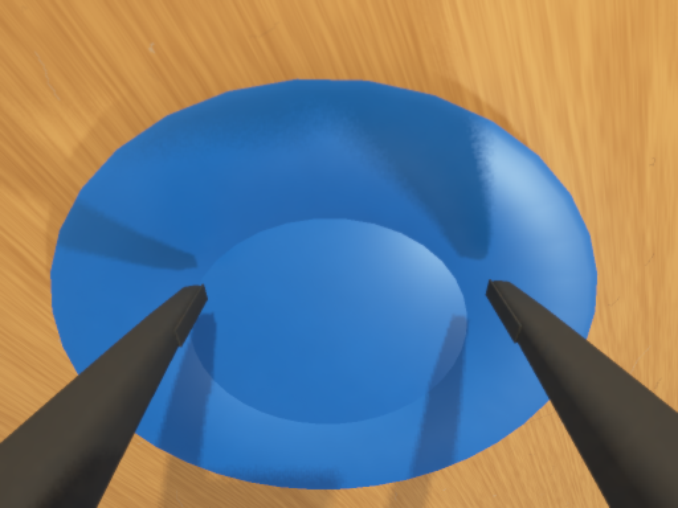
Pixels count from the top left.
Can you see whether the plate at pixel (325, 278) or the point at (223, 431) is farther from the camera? the point at (223, 431)
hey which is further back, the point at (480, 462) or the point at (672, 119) the point at (480, 462)
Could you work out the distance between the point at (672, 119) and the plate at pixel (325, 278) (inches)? 5.3 in
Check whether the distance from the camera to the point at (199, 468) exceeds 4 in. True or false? true
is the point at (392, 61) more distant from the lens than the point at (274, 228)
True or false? false
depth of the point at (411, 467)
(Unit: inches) 7.9 in
